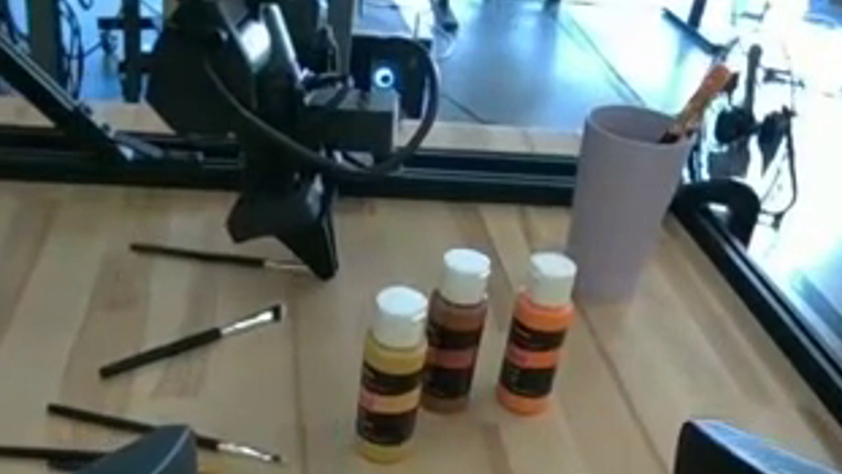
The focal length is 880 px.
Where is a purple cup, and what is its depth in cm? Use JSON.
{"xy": [629, 166], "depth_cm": 60.6}
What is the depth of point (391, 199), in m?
0.780
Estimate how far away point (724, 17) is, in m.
4.530
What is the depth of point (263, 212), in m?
0.558
